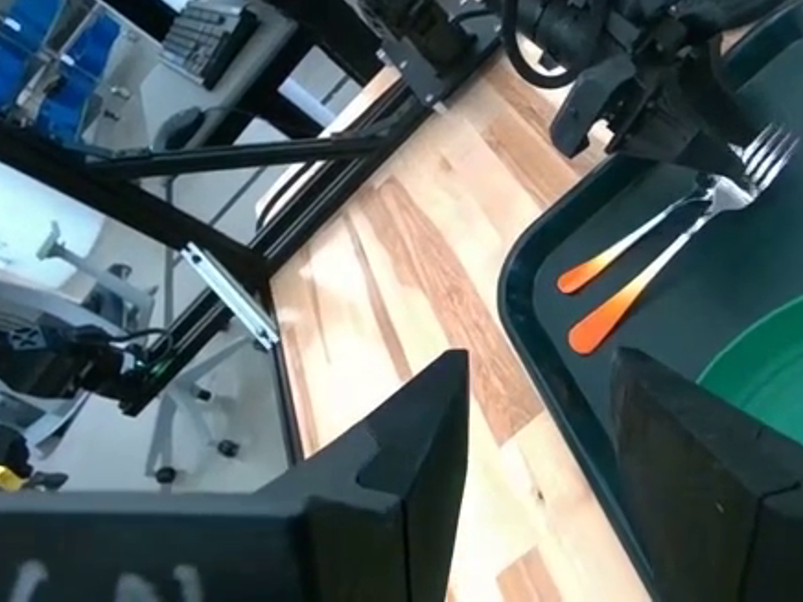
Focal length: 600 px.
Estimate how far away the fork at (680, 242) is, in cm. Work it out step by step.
Physical span ≈ 22.2 cm
Edges: (574, 349), (789, 134)
Span in the image = √((789 - 574)² + (349 - 134)²) = 304 px
Distance = focal length · physical span / span in the image = 600 · 22.2 / 304 = 43.8 cm
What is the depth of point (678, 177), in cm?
47.5
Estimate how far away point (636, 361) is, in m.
0.098
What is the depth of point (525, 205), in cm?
58.0
